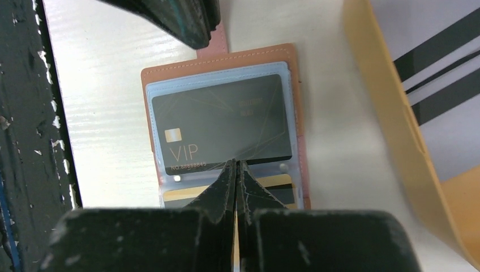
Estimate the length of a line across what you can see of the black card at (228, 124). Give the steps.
Actual size: about 8.5 cm
Edge pixels: (158, 135), (286, 116)
Size in the image = sqrt((286 - 158)^2 + (135 - 116)^2) = 129 px
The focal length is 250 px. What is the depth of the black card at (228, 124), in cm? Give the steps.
Depth = focal length * actual size / size in the image = 250 * 8.5 / 129 = 16.5 cm
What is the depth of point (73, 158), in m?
0.184
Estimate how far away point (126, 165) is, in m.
0.179
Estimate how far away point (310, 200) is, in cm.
16.3
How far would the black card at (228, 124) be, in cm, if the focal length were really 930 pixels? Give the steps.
Depth = focal length * actual size / size in the image = 930 * 8.5 / 129 = 61.3 cm
